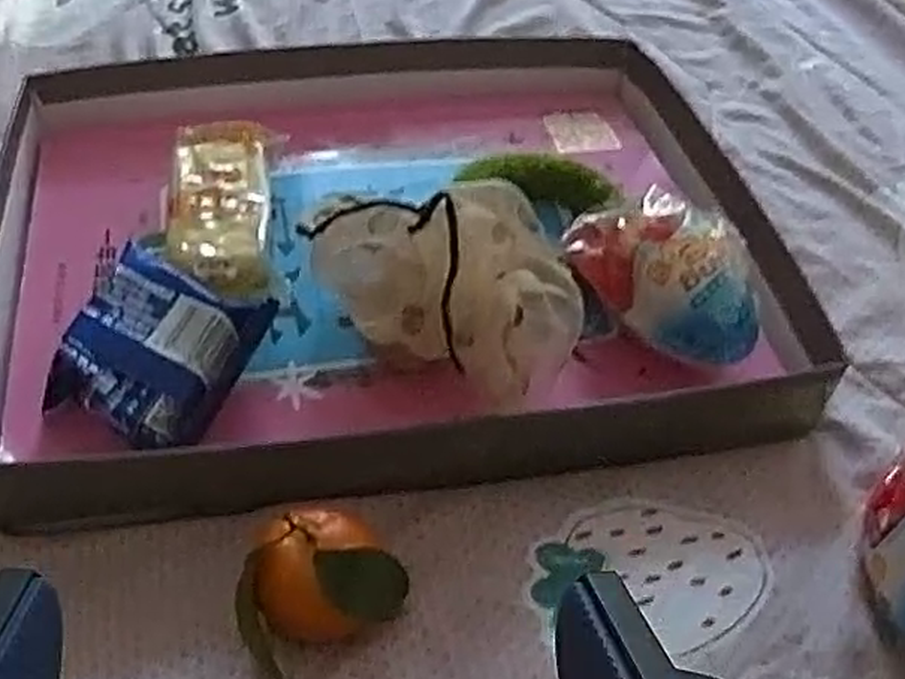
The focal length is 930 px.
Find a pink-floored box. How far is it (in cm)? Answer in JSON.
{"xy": [370, 118], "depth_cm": 42.1}
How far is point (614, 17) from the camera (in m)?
0.498
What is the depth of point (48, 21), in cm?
49.0
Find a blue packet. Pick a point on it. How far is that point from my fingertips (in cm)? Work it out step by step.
Where the fingertips would meet: at (316, 586), depth ≈ 13.1 cm
Blue packet: at (153, 355), depth ≈ 28.8 cm
Forward = object depth − fingertip depth = 28.8 − 13.1 = 15.7 cm
Right of the fingertips ≈ -5.1 cm
Down from the fingertips ≈ -3.2 cm
Distance = √(forward² + right² + down²) = √(15.7² + (-5.1)² + (-3.2)²) = 16.8 cm
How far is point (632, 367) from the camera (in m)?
0.317
